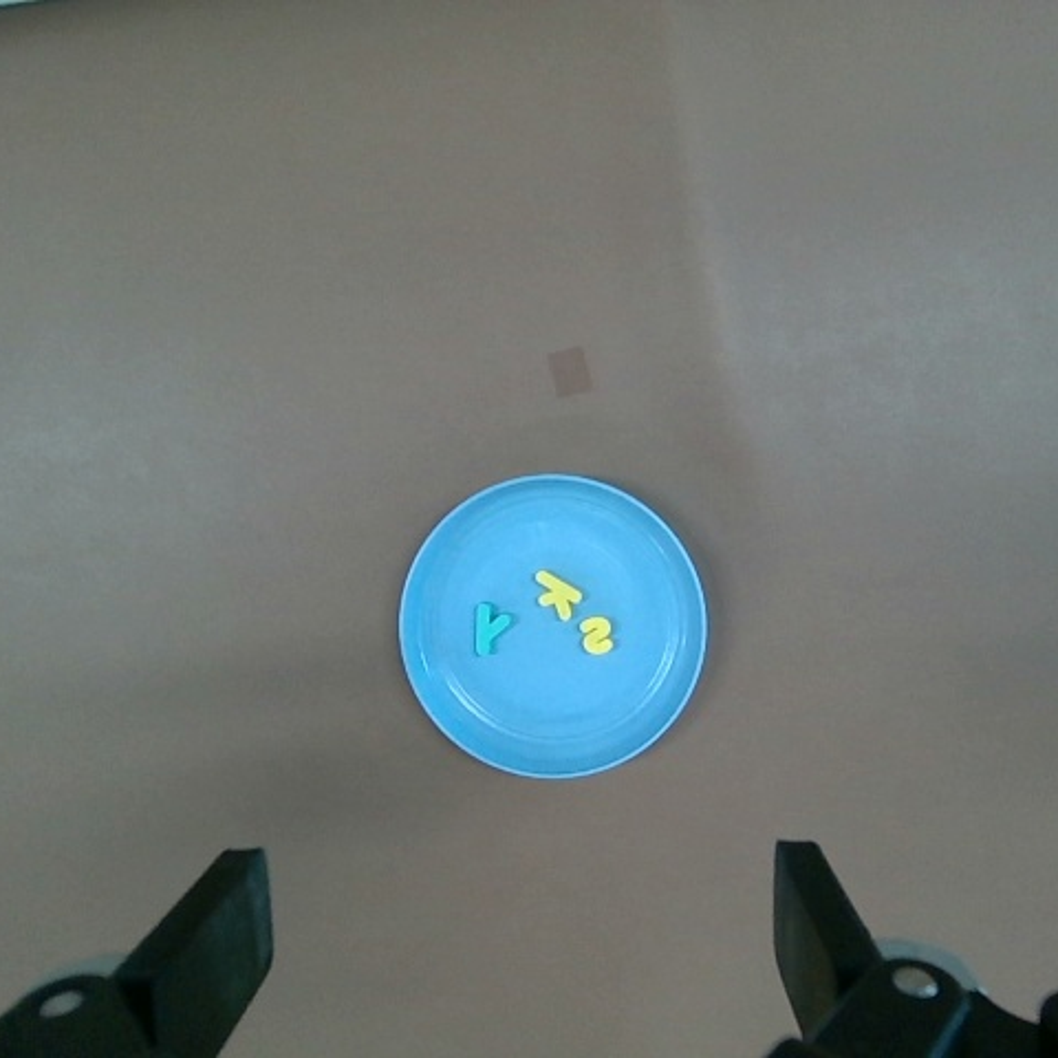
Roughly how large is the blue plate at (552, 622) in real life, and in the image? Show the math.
True span ≈ 19.9 cm
Opposite edges: (400, 627), (706, 627)
Apparent span = 706 - 400 = 306 px
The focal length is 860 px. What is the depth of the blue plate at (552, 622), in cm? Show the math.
Depth = focal length × true span / apparent span = 860 × 19.9 / 306 = 55.9 cm
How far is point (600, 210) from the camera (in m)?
0.557
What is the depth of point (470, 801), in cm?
58.3
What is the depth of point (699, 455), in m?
0.566
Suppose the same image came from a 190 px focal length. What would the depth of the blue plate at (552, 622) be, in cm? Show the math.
Depth = focal length × true span / apparent span = 190 × 19.9 / 306 = 12.4 cm
